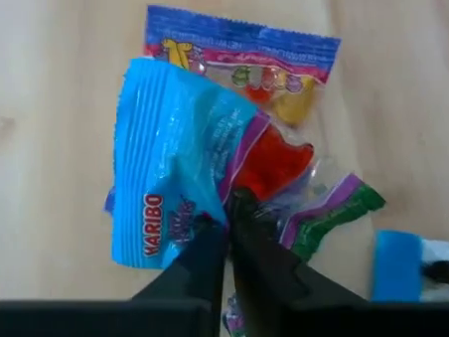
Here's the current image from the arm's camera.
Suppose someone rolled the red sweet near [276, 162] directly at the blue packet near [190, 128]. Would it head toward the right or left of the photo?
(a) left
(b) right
(a)
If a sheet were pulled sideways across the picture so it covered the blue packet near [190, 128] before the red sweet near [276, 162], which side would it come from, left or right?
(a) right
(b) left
(b)
